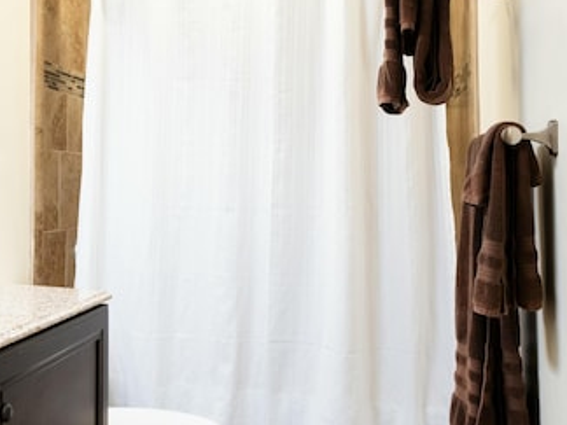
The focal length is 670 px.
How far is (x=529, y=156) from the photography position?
1319mm

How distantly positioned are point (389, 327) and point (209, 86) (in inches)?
39.9

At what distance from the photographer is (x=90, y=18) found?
8.37 ft

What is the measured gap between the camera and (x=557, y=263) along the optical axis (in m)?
1.26

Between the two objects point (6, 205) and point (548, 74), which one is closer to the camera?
point (548, 74)

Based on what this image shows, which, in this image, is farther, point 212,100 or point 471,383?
point 212,100

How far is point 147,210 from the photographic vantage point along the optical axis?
234cm

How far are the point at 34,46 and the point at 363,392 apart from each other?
5.44 ft

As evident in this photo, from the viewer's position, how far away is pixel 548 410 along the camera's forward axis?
1.30 m

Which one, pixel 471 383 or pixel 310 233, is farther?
pixel 310 233

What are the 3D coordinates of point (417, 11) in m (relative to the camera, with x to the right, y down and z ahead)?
(0.28, -0.42, 1.54)

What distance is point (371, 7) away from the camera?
232 centimetres

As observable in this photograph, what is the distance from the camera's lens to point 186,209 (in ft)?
7.66

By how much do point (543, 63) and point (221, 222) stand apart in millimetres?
1223

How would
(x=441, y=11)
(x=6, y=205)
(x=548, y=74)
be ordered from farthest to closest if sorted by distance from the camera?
(x=6, y=205)
(x=441, y=11)
(x=548, y=74)

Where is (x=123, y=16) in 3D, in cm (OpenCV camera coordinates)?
(-57, -70, 242)

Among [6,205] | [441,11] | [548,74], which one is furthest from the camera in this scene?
[6,205]

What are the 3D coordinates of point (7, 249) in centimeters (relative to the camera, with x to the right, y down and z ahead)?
(-93, 12, 217)

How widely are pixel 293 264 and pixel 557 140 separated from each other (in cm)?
118

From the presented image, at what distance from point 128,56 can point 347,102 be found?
0.79 m

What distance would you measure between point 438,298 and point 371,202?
14.8 inches

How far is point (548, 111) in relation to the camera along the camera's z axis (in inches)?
51.5

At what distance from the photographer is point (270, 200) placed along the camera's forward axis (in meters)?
2.30
